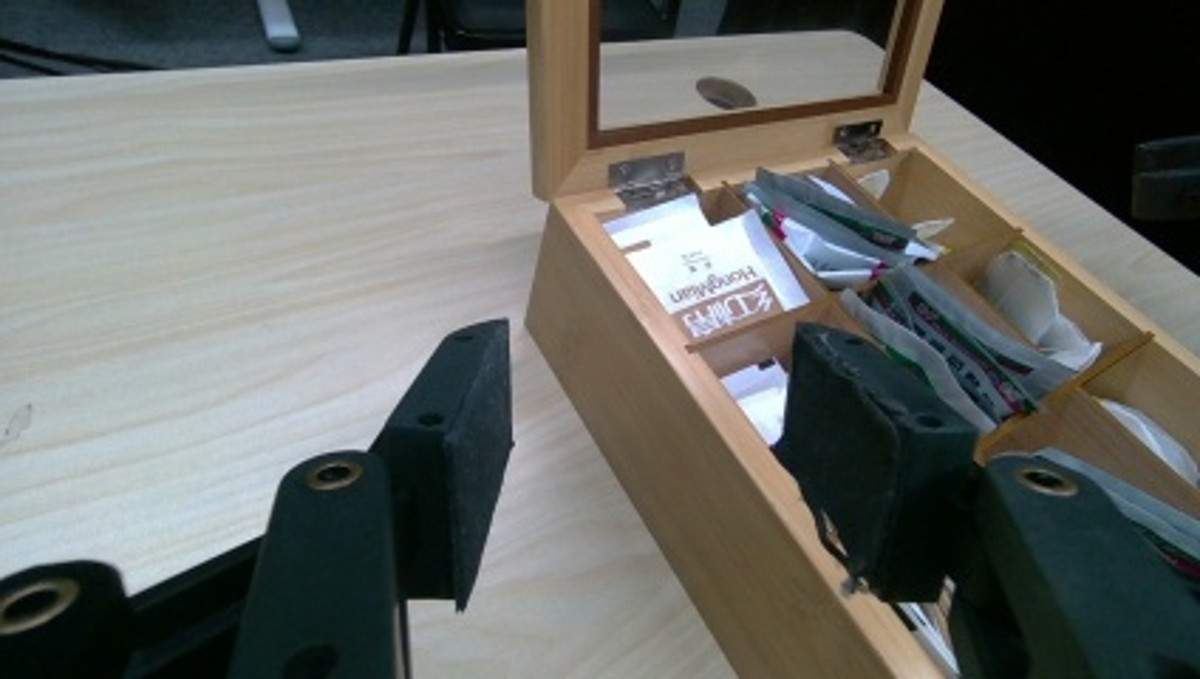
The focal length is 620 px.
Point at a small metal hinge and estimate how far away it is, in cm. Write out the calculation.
Position in the image: (646, 182)
Opposite edges: (645, 160), (653, 205)
Span in pixels = √((653 − 645)² + (205 − 160)²) = 46 px
Actual span ≈ 1.9 cm
Distance = focal length × actual span ÷ span in pixels = 620 × 1.9 ÷ 46 = 25.6 cm
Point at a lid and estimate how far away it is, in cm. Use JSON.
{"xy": [618, 106], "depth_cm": 24.8}
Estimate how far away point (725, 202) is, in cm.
26.2
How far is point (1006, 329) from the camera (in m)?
0.242
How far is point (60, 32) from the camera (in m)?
1.341
